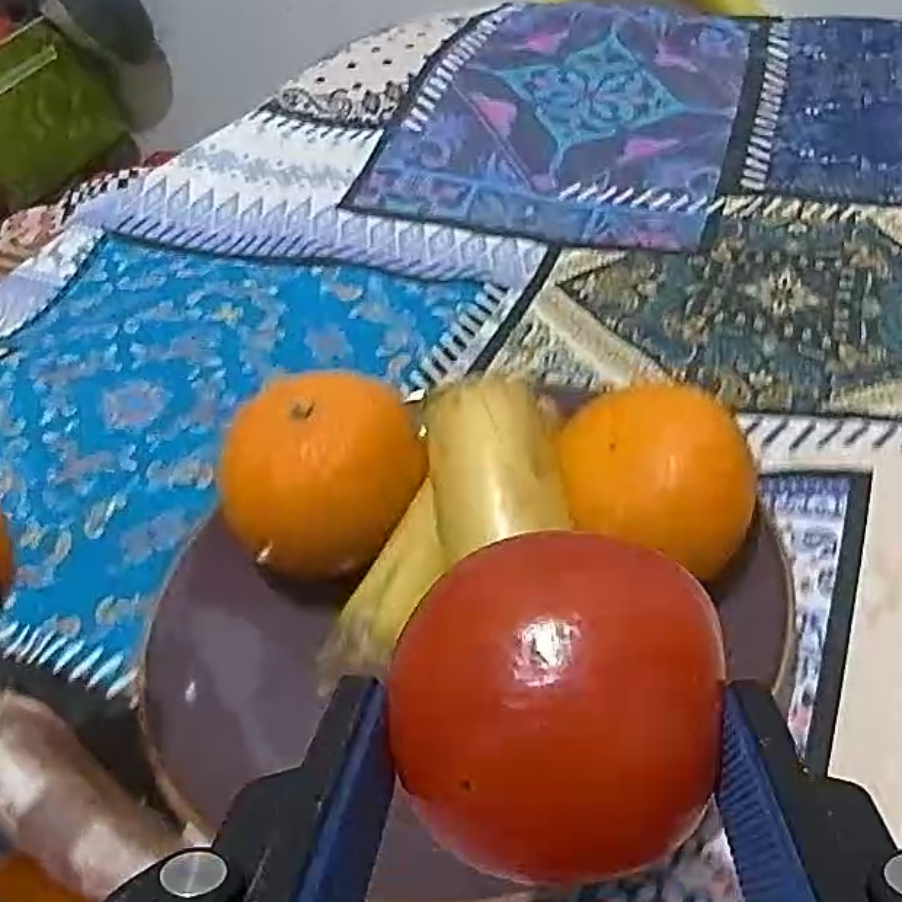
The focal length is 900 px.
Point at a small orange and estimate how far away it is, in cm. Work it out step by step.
Pixel: (325, 460)
Endpoints: (321, 373), (321, 578)
Size in pixels = 578 - 373 = 205 px
Real size ≈ 6.4 cm
Depth = focal length * real size / size in pixels = 900 * 6.4 / 205 = 28.1 cm
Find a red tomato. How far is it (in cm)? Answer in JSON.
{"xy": [559, 669], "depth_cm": 10.5}
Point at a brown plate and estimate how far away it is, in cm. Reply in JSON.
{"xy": [227, 709], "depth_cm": 25.6}
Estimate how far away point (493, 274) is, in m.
0.44
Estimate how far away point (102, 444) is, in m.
0.35
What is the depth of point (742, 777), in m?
0.10
